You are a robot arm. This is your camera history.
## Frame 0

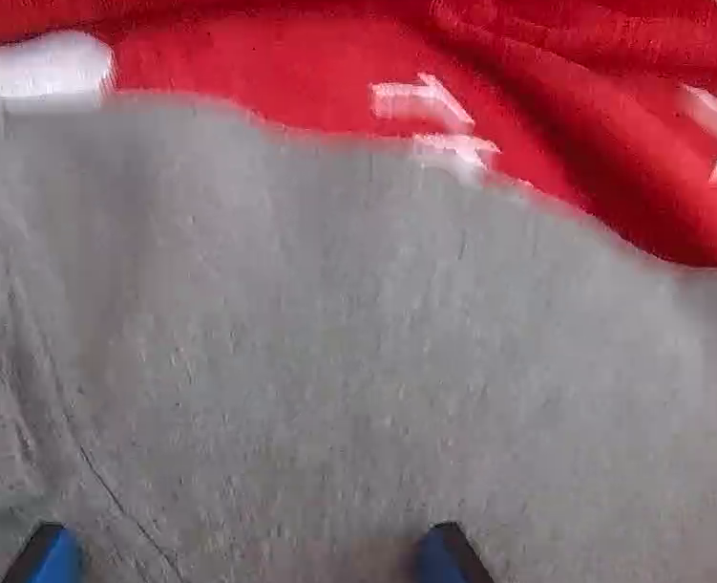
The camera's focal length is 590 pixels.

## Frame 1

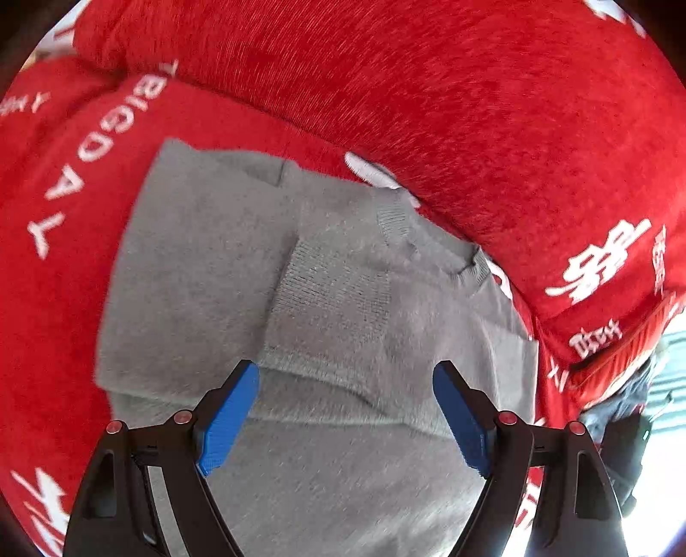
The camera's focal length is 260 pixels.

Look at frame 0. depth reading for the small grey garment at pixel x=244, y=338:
13 centimeters.
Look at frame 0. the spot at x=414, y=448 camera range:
13 centimeters.
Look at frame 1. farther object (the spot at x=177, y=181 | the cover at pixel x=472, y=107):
The cover at pixel x=472, y=107.
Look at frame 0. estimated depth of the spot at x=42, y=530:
9 centimeters.
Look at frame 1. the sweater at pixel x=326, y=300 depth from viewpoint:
16 centimeters.
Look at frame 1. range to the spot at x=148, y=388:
9 centimeters.
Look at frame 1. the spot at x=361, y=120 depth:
18 centimeters.
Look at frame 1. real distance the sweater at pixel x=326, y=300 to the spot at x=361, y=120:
15 centimeters.
